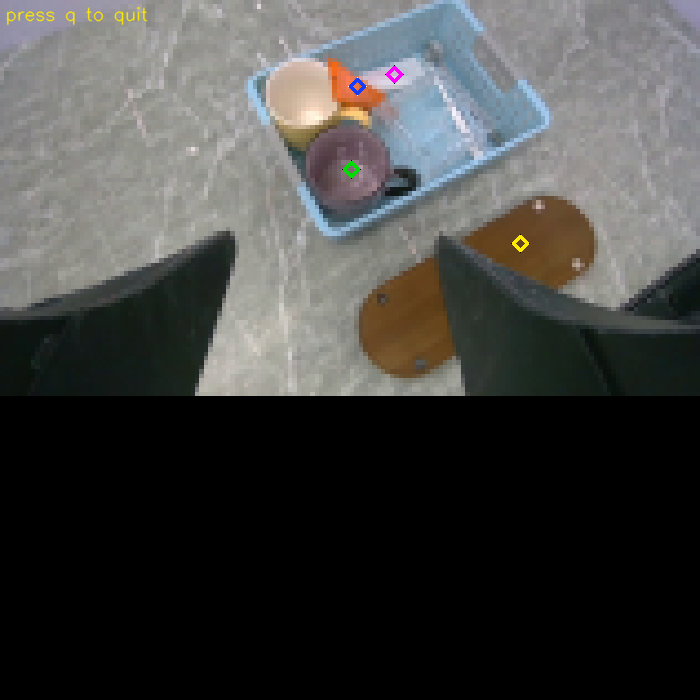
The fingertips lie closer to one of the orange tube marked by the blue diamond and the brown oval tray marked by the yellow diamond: the orange tube.
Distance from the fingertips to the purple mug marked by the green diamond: 278mm.
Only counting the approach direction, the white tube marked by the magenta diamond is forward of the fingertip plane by 359mm.
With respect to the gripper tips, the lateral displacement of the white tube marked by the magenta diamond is 65mm to the right.
